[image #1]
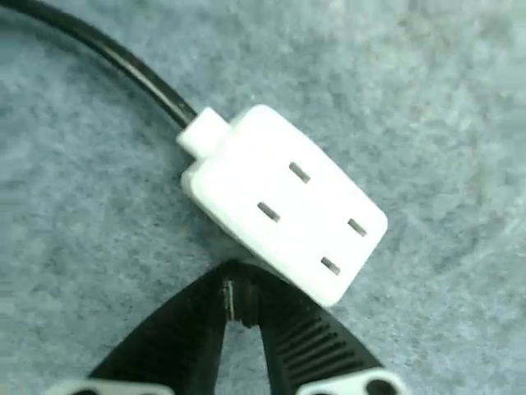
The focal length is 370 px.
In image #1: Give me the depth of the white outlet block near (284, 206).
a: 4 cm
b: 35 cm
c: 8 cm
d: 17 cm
c
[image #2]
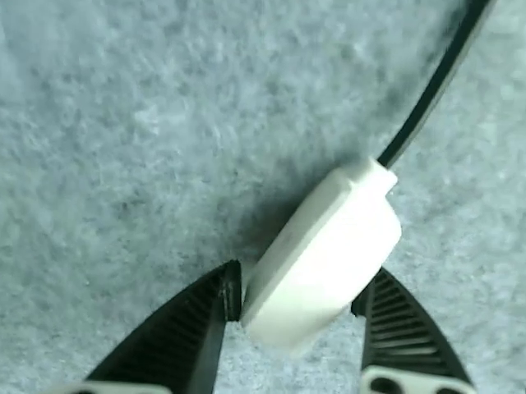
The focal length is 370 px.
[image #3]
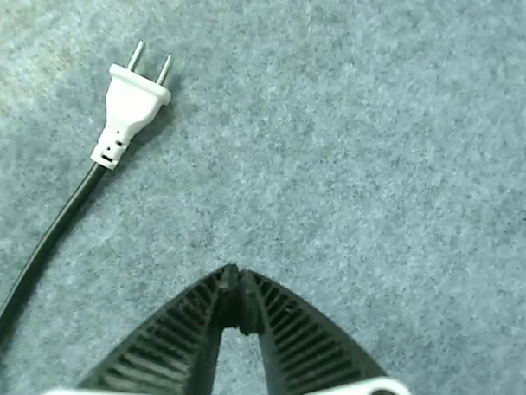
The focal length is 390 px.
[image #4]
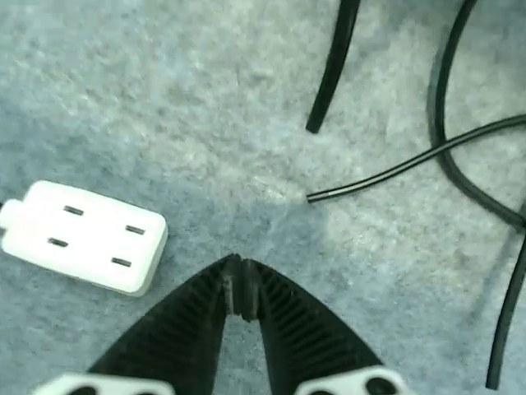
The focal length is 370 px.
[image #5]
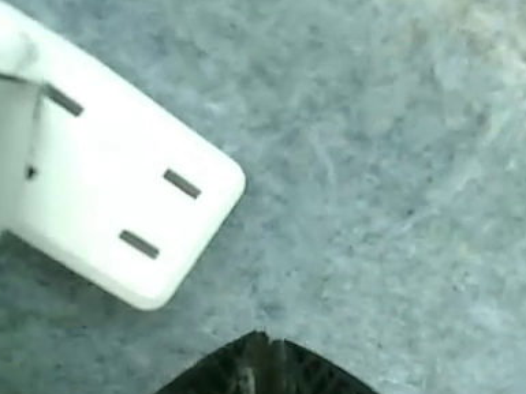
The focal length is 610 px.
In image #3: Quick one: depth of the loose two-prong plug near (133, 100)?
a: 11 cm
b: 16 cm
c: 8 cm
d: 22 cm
b
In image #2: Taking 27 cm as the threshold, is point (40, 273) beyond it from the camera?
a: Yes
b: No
b
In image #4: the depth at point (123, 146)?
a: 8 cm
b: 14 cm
b
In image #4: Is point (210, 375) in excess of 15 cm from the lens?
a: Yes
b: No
b
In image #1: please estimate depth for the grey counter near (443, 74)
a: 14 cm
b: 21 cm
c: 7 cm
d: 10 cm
d
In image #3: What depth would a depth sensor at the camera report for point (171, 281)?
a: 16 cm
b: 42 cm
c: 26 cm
a
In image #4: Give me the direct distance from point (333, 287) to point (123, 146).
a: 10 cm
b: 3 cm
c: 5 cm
a
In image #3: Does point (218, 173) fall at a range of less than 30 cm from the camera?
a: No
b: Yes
b
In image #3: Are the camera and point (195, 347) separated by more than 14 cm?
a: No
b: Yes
a
